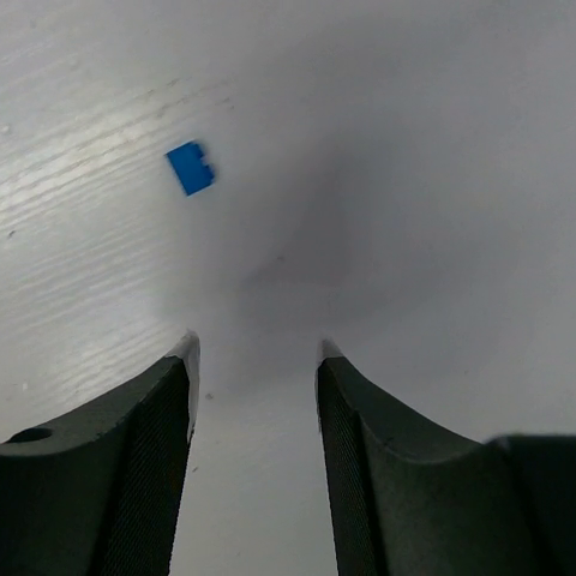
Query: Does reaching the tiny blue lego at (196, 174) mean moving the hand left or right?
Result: Left
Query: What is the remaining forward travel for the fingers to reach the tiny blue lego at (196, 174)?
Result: 0.052 meters
